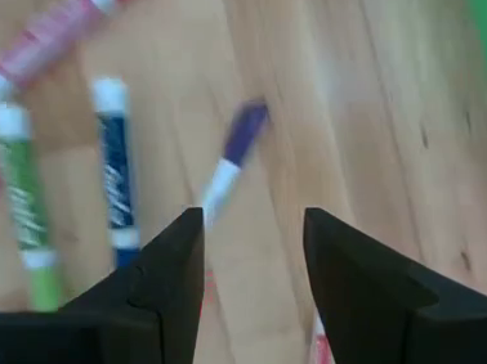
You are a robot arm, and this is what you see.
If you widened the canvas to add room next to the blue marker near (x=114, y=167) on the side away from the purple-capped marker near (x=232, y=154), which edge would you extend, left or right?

left

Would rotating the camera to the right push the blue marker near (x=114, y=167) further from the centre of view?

yes

